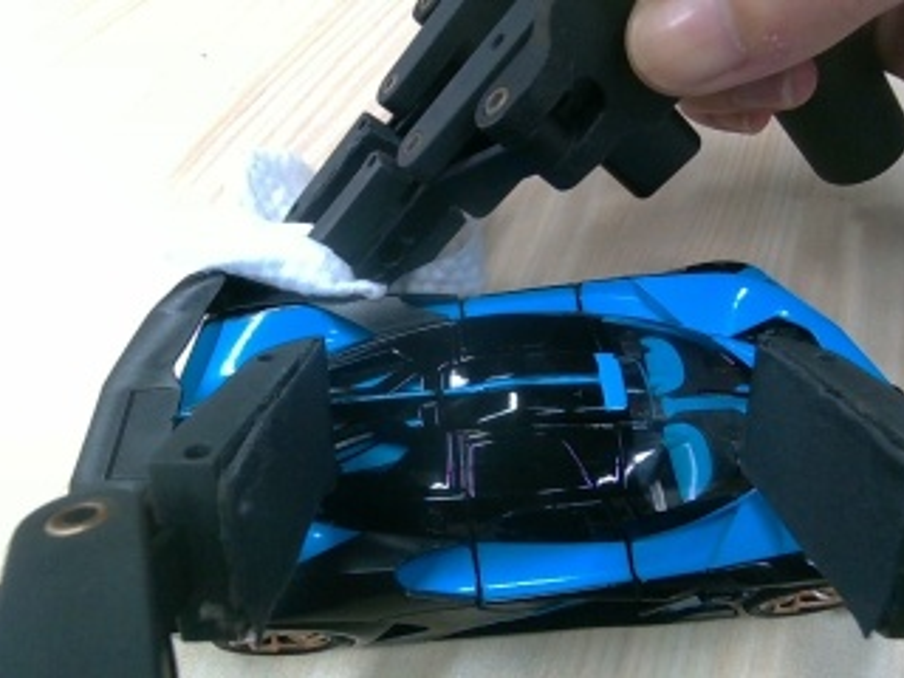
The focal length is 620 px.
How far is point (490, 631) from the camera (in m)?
0.108
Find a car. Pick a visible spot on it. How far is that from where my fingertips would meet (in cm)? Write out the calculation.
Where the fingertips would meet: at (533, 379), depth ≈ 11.4 cm
Car: at (543, 501), depth ≈ 10.0 cm
Forward = object depth − fingertip depth = 10.0 − 11.4 = -1.4 cm
Right of the fingertips ≈ 0.1 cm
Down from the fingertips ≈ 1.9 cm
Distance = √(forward² + right² + down²) = √((-1.4)² + 0.1² + 1.9²) = 2.4 cm
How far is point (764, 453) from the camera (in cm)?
8.8
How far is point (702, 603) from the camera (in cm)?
10.2
